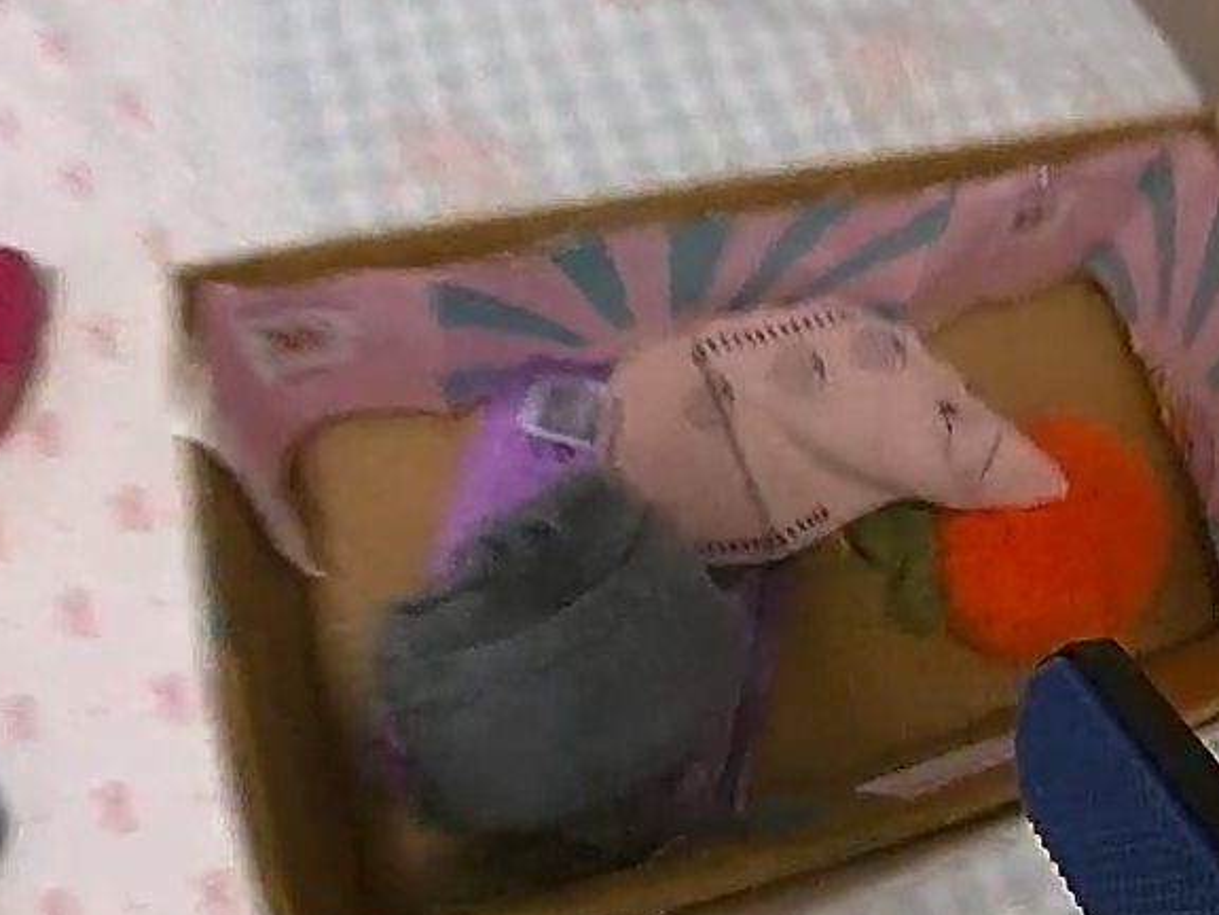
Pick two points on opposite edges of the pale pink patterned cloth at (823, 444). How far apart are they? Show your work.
Actual size ≈ 6.7 cm
Endpoints: (794, 310), (842, 529)
Size in the image = √((842 − 794)² + (529 − 310)²) = 224 px
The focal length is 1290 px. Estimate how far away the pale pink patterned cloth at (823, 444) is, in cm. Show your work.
Depth = focal length × actual size / size in the image = 1290 × 6.7 / 224 = 38.6 cm
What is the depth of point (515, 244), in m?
0.35
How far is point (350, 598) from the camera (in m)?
0.39
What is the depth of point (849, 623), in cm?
38.9
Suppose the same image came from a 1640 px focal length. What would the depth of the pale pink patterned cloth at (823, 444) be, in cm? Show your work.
Depth = focal length × actual size / size in the image = 1640 × 6.7 / 224 = 49.1 cm
